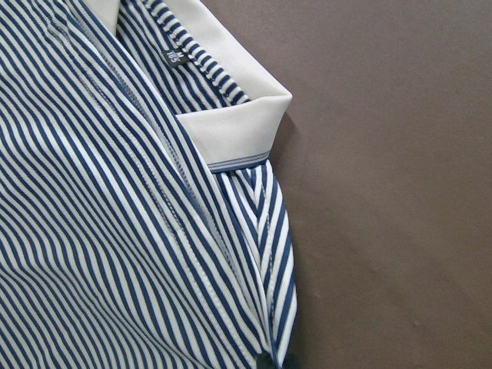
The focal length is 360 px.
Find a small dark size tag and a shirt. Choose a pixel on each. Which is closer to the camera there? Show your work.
Small dark size tag: at (174, 57), depth ≈ 23.1 cm
Shirt: at (146, 245), depth ≈ 20.2 cm
Compare the depths: 20.2 < 23.1
Answer: shirt
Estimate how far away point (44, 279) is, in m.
0.223
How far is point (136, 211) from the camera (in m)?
0.205
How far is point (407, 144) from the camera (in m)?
0.212
